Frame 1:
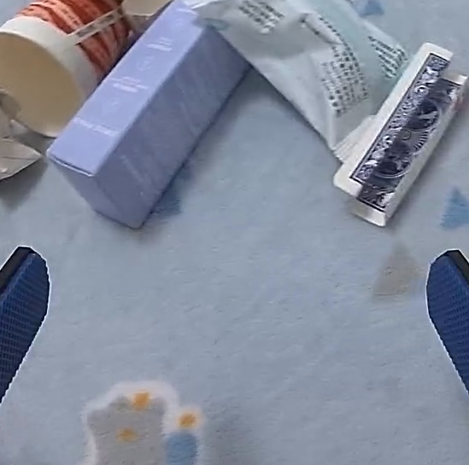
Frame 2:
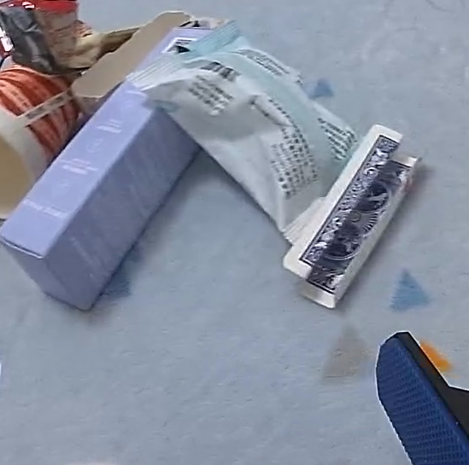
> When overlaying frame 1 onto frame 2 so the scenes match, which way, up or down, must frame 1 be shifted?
down
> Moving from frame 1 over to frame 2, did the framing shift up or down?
up
